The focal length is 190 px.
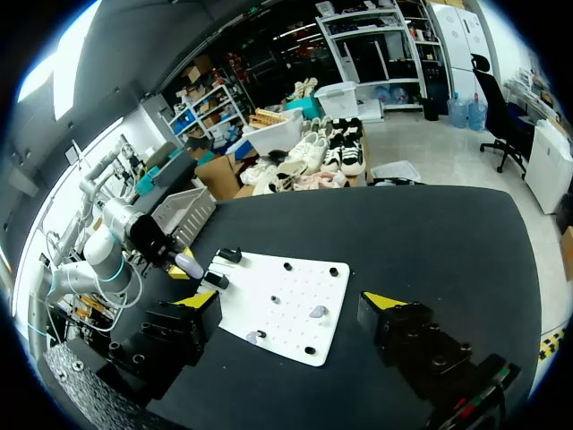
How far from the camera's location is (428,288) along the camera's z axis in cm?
20.2

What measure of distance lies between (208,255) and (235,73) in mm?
3635

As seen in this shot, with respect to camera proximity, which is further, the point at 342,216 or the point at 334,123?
the point at 334,123

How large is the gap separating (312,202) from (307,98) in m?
1.203

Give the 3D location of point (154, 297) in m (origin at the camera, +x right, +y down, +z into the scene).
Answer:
(-0.401, 0.215, 0.421)

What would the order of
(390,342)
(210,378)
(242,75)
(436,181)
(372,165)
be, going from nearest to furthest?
(390,342) < (210,378) < (436,181) < (372,165) < (242,75)

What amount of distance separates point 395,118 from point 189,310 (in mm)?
3035

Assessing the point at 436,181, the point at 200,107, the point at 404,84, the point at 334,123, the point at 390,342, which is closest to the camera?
the point at 390,342

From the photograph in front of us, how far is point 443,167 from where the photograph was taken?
4.080 ft

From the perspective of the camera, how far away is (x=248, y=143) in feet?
7.181

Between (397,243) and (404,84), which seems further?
(404,84)

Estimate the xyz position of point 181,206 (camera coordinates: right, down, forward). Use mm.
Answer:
(-470, -80, 716)

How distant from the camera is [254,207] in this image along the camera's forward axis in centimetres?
49.7

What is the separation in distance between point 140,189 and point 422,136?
10.993ft

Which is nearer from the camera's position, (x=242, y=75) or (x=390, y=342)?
(x=390, y=342)

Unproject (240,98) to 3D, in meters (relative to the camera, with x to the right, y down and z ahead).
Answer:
(-0.958, -2.431, 2.939)

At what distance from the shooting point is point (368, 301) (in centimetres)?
9.0

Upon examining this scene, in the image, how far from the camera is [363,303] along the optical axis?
3.74 inches

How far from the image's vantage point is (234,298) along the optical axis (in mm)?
316

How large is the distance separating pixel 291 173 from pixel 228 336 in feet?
2.368

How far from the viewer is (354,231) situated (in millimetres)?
319

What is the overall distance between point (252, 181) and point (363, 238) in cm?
89.4

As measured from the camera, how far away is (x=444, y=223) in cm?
24.6
